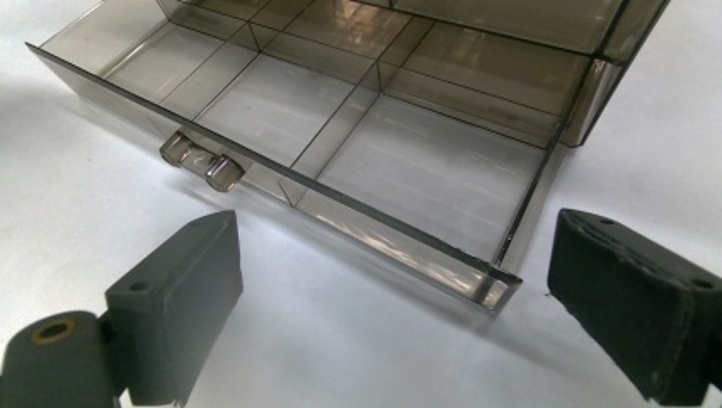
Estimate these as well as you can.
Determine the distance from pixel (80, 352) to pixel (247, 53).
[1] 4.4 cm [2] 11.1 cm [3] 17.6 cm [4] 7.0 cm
3
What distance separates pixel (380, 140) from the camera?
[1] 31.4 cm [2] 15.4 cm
2
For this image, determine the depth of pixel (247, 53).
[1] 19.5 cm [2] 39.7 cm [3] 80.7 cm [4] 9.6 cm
1
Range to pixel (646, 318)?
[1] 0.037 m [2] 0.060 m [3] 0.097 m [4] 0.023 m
2
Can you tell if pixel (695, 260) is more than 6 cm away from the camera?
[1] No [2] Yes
2
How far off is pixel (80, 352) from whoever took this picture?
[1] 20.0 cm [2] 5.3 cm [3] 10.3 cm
2
